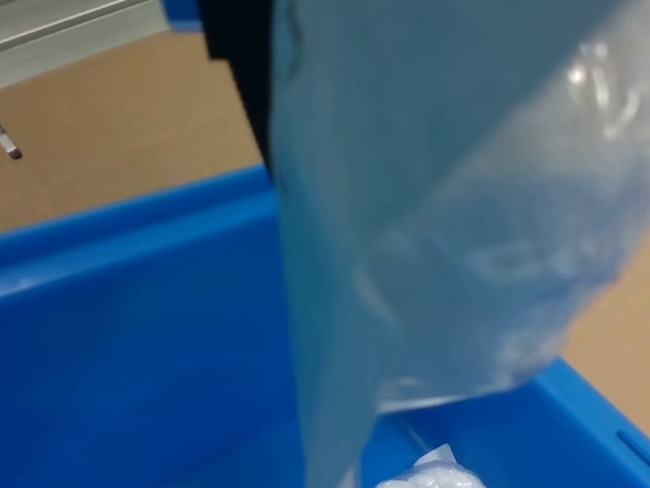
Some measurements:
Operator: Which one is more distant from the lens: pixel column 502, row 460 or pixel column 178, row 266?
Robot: pixel column 502, row 460
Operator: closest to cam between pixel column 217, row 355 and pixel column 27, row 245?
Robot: pixel column 27, row 245
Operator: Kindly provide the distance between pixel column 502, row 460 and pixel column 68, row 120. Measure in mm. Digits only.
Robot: 264
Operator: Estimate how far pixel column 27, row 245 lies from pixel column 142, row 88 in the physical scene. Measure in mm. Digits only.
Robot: 247
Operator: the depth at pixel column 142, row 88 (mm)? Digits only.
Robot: 417
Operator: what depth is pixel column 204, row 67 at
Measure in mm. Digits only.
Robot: 432
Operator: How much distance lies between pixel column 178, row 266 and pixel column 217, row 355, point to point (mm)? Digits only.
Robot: 49
